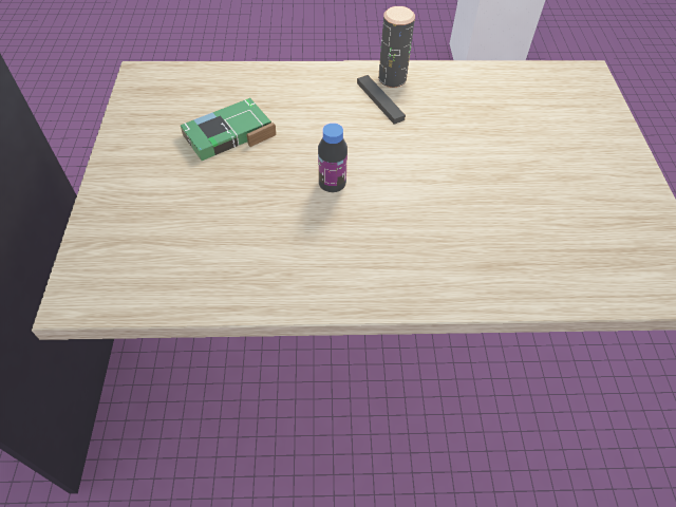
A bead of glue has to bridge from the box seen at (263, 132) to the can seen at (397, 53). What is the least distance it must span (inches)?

9.2 in

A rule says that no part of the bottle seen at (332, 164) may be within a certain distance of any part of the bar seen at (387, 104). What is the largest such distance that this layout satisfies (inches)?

6.0 in

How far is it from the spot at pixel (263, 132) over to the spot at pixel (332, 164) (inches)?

6.7 in

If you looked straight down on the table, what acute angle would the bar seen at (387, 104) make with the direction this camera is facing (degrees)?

30 degrees

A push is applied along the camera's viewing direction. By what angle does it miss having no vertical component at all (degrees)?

54 degrees

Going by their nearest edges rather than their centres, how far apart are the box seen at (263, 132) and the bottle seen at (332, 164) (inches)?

4.8 in

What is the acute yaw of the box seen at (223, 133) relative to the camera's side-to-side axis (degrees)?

34 degrees

